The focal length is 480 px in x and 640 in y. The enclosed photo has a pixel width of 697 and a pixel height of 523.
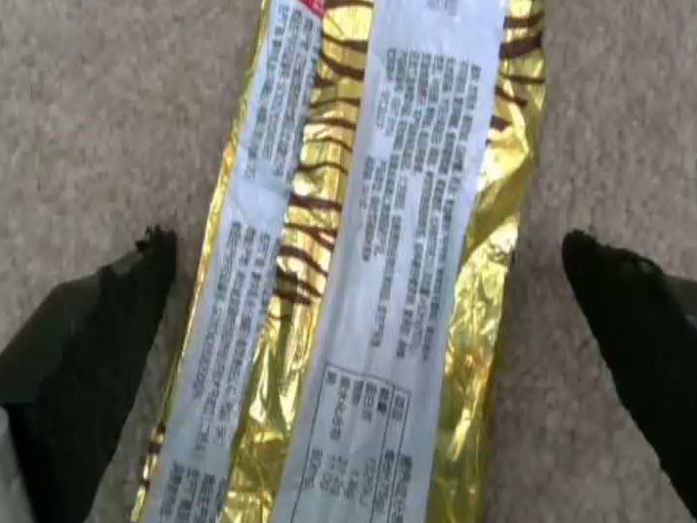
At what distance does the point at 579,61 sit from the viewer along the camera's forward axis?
0.134m

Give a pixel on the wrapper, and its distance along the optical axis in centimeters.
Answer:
(373,220), 12.3 centimeters

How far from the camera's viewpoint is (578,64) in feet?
0.440

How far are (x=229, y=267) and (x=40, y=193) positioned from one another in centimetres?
5.3

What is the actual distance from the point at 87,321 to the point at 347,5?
0.296ft

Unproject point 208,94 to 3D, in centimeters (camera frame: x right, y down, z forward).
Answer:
(-3.8, -3.4, 12.8)

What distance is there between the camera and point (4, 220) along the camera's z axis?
119 mm

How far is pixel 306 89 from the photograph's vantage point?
0.416 feet

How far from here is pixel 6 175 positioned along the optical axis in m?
0.121

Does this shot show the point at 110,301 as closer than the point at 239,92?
Yes

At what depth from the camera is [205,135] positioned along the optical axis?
127mm

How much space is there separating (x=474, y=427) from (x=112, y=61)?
0.389 feet

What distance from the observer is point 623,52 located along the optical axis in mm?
135

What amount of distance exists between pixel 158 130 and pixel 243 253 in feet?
0.117

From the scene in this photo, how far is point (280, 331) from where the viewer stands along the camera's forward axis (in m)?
0.117

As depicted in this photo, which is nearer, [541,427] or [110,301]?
[110,301]

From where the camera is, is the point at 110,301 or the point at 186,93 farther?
the point at 186,93

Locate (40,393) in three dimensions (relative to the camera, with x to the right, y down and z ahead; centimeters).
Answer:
(-4.6, 1.5, 6.9)
